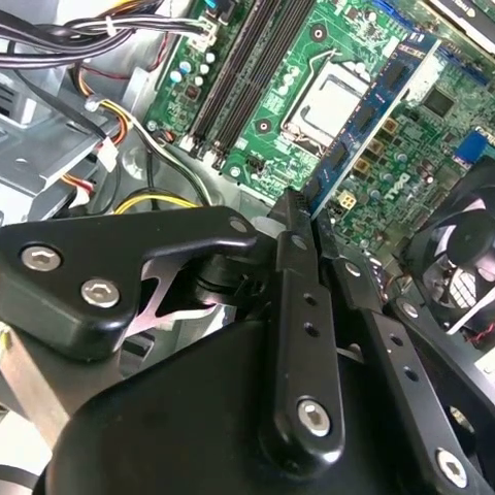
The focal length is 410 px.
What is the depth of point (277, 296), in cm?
9.3
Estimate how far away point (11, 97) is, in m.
0.302
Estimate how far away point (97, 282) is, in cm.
7.6
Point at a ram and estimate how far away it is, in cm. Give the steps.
Location: (374, 103)
Opposite edges: (308, 200), (426, 34)
Size in the image = sqrt((426 - 308)^2 + (200 - 34)^2) = 204 px
Physical size ≈ 7.3 cm
Distance from the camera = focal length * physical size / size in the image = 410 * 7.3 / 204 = 14.7 cm
